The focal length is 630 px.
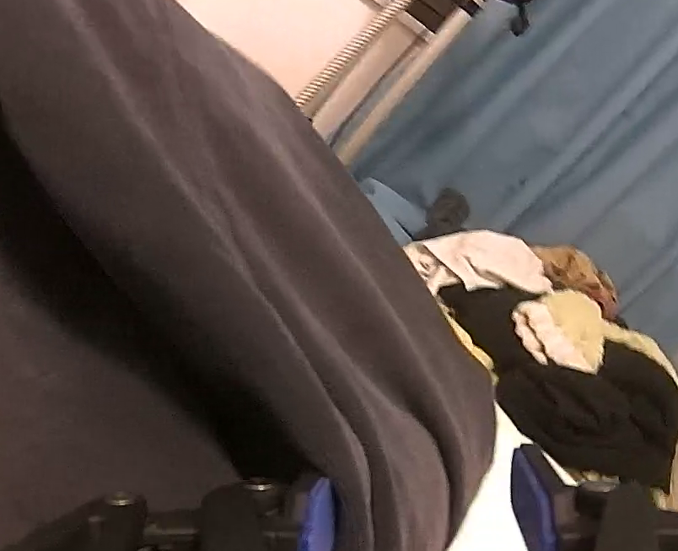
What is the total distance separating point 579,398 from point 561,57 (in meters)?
0.820

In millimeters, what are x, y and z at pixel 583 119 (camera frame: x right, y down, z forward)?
(547, -365, 1329)

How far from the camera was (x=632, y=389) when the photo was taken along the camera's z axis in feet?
3.194

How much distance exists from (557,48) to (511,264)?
55.6 centimetres

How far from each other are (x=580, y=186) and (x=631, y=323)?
0.346m

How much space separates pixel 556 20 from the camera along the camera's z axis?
1.297 metres

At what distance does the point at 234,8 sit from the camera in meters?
1.639

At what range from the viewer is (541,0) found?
129.4 centimetres

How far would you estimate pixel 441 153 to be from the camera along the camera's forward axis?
1.439 metres

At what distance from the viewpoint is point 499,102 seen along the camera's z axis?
1.366 metres

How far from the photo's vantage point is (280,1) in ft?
5.225

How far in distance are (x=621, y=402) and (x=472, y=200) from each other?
67.0 cm

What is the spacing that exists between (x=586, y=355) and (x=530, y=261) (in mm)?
270

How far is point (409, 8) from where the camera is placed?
1200mm

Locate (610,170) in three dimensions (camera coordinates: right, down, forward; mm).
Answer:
(611, -247, 1325)

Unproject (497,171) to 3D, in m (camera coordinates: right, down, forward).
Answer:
(0.364, -0.246, 1.422)

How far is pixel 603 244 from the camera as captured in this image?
1.361 metres

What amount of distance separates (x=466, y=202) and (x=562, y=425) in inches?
27.37
